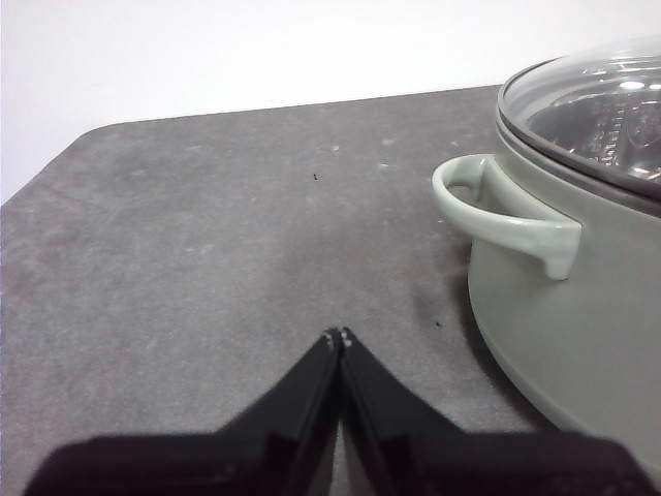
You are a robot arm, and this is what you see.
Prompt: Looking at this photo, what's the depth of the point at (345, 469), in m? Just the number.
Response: 0.228

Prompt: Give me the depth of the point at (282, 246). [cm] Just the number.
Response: 40.3

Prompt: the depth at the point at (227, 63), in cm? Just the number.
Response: 73.1

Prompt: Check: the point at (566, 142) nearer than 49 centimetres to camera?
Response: Yes.

